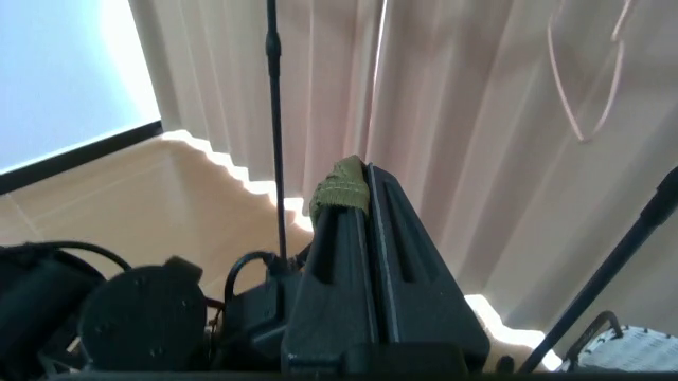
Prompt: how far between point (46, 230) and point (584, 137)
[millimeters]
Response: 1755 mm

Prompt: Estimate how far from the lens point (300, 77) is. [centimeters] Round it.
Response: 102 cm

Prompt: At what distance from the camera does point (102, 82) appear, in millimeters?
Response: 1603 mm

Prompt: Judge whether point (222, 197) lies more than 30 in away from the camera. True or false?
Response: true

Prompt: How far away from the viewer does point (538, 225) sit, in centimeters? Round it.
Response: 87 cm

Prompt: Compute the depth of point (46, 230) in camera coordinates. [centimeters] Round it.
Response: 131 cm

